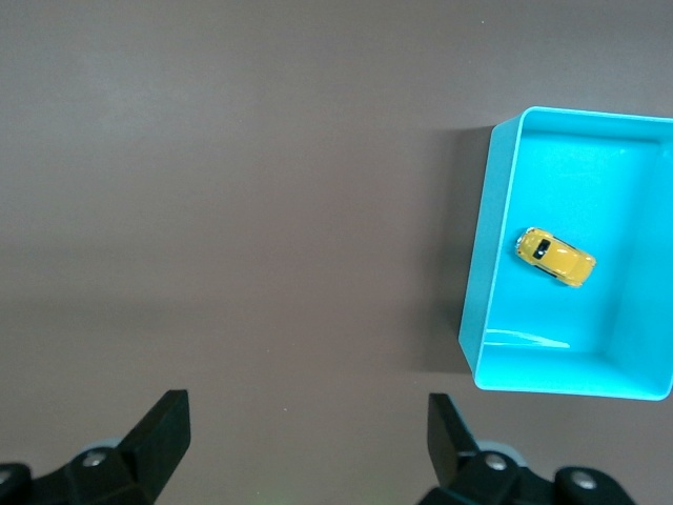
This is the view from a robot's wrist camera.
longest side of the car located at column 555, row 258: 10 cm
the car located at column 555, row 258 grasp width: 4 cm
